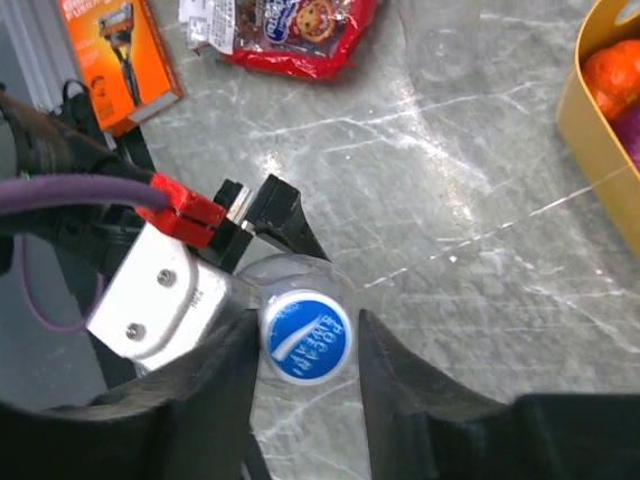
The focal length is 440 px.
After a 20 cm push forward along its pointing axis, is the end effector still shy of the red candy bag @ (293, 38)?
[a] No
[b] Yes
[b]
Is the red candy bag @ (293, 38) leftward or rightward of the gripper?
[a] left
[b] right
[a]
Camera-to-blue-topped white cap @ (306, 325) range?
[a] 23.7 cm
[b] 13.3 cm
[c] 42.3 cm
[b]
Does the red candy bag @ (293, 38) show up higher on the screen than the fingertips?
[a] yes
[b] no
[a]
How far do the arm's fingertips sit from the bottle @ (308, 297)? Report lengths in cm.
1.9 cm
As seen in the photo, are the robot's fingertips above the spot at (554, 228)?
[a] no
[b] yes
[a]
